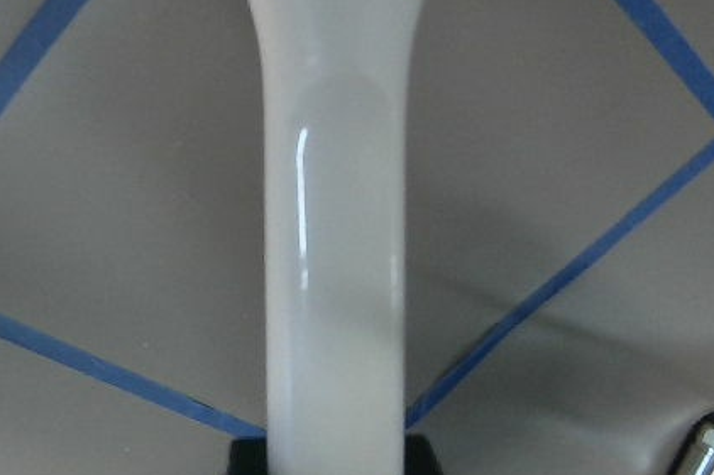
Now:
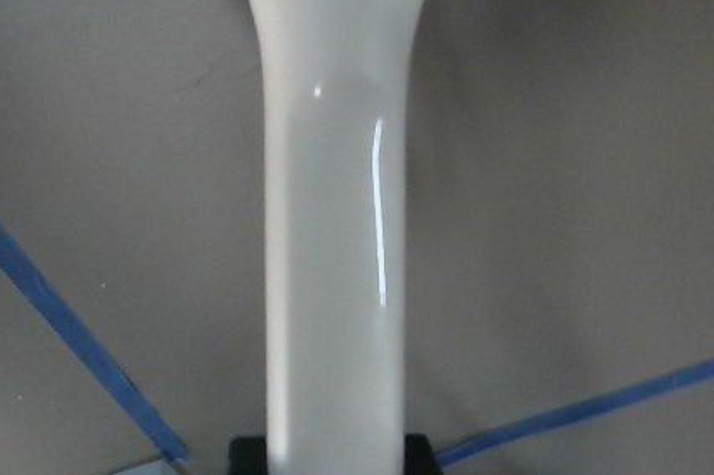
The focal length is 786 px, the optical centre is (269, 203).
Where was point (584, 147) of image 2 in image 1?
[453, 91]
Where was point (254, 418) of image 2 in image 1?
hidden
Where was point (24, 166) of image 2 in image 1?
[46, 289]
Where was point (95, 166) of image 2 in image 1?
[97, 266]
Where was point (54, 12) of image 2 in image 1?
[14, 178]
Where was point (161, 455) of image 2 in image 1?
hidden
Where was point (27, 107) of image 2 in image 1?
[28, 248]
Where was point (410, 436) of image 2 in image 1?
on the gripper
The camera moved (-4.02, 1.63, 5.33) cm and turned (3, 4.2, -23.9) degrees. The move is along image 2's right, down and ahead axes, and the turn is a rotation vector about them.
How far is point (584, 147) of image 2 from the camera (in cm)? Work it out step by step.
In image 1: (453, 91)
Lens distortion: small
Corrected for the turn = (453, 91) rotated by (-3, -4.2, 23.9) degrees = (415, 204)
Disparity in x = 415 - 584 = -169 px
Pixels from centre = 415 - 269 = 146 px
Depth = (focal length · move right - pixels from centre · move ahead) / disparity = (786 · (-4.02) - 146 · 5.33) / (-169) = (-3159.72 - 778.18) / (-169) = -3937.9 / (-169) = 23.3 cm
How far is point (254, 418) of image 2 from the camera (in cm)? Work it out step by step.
In image 1: hidden, so can't triangulate
Depth ≈ 29.2 cm
